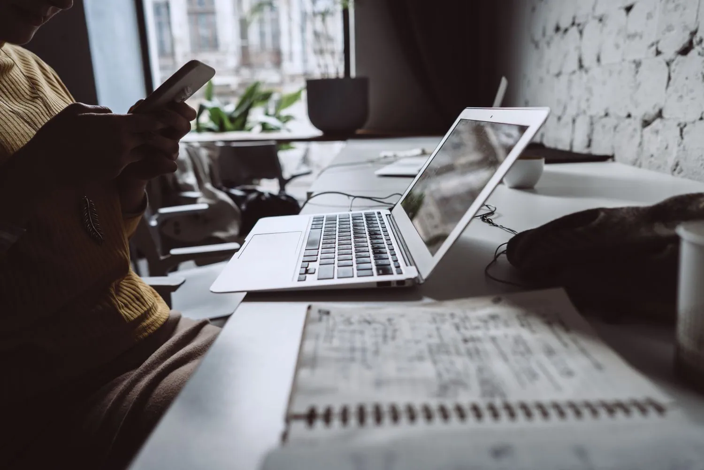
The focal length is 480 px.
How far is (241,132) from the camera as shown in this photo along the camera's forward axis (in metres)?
3.13

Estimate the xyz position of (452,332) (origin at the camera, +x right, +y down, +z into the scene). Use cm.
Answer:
(9, 9, 44)

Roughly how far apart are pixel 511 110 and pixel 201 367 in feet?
1.71

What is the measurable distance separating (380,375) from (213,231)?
185cm

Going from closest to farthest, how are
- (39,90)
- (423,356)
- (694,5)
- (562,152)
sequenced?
(423,356)
(39,90)
(694,5)
(562,152)

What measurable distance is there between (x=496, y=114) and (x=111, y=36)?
2.75 metres

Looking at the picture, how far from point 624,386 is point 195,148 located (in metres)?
2.19

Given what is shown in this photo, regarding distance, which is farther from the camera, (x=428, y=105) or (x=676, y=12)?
(x=428, y=105)

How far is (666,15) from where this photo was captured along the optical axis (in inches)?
47.5

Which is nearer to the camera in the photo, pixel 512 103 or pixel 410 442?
pixel 410 442

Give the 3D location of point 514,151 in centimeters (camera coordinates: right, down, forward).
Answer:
(18, -9, 54)

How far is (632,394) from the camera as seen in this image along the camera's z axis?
33 cm

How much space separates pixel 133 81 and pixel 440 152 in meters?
2.70

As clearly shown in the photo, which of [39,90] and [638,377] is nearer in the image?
[638,377]

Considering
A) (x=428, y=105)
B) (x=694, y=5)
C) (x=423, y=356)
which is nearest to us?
(x=423, y=356)

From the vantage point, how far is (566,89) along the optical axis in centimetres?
180

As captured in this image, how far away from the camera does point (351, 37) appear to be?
3.11 meters

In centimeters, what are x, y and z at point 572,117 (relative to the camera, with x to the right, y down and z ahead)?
(81, -43, 177)

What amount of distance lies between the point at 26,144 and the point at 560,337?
71cm

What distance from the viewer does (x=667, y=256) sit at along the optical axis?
475 mm

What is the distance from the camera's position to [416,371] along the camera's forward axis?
373mm

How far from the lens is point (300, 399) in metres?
0.34

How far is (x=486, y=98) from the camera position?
291cm
